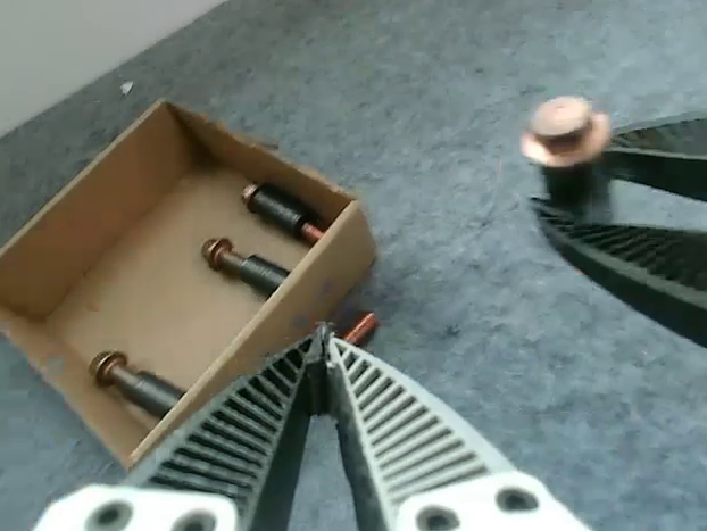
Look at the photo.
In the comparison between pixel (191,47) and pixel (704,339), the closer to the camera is pixel (704,339).
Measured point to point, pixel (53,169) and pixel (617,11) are 15.9 inches apart.
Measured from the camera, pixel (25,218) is 14.2 inches away.
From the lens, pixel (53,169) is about 14.9 inches away.
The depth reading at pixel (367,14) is 15.1 inches.
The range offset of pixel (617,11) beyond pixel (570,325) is 3.4 inches.
